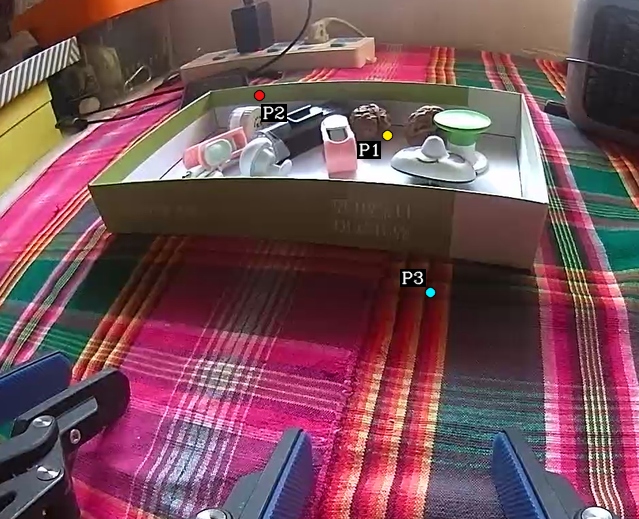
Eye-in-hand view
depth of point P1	26.7 cm
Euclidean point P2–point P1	11.1 cm
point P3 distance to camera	16.4 cm
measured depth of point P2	30.8 cm
